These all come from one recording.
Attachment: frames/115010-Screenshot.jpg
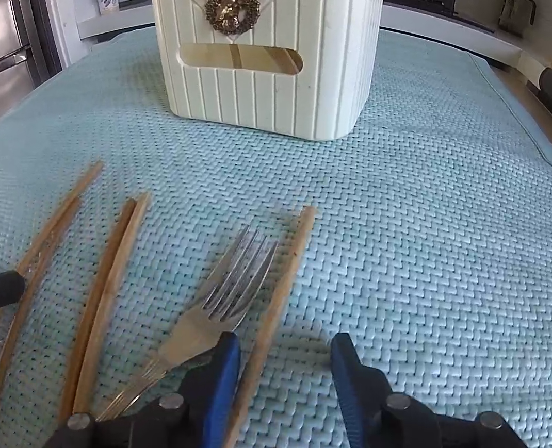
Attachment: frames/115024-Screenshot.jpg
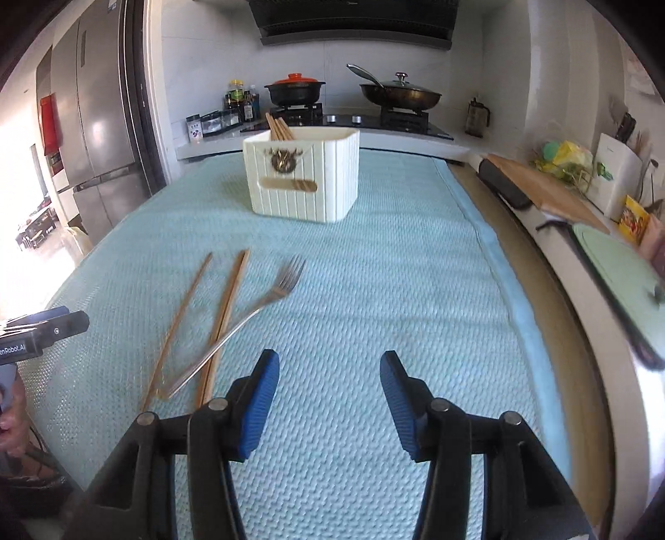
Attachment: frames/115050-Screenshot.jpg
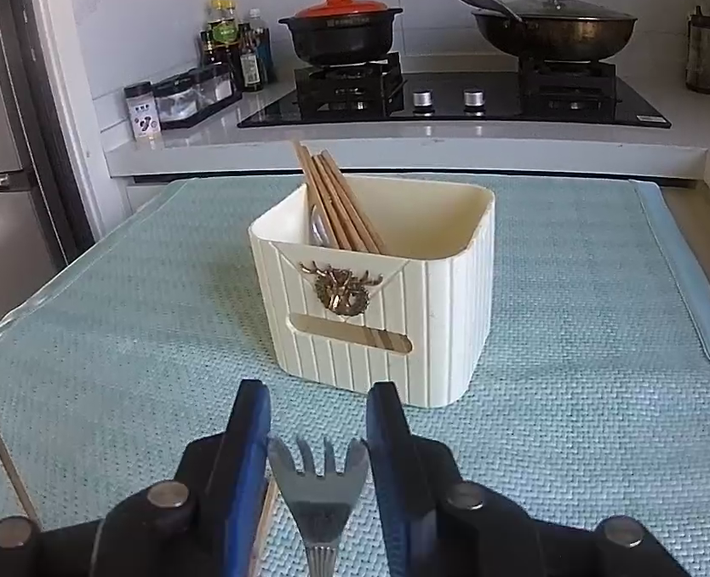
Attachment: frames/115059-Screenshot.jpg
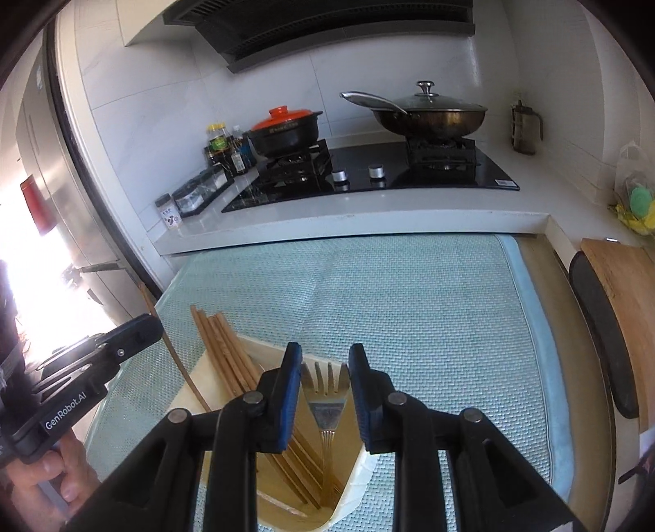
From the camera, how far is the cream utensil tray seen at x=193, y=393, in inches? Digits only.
7.3
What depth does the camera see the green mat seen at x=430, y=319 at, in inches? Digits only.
12.4
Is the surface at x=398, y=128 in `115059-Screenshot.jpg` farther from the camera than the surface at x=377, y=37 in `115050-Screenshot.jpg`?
No.
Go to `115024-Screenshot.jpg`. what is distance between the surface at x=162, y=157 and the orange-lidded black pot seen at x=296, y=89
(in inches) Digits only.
21.9
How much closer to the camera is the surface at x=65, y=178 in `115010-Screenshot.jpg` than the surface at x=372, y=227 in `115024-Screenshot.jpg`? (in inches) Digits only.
6.0
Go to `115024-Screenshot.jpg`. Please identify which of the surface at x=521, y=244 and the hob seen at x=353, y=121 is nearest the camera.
surface at x=521, y=244
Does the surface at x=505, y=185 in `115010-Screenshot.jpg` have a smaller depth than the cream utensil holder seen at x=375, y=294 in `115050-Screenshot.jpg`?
Yes.
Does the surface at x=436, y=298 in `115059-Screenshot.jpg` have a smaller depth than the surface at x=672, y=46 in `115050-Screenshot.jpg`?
Yes.
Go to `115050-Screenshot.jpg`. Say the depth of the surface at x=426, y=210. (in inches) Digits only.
16.4
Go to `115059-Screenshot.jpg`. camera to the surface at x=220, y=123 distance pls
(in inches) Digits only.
32.0
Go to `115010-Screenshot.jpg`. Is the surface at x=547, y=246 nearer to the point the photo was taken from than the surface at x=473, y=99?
Yes.
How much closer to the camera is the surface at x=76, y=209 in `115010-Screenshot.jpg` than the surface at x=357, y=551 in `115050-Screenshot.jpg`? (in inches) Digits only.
3.8
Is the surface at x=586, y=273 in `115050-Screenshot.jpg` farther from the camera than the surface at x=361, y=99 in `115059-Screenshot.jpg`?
Yes.
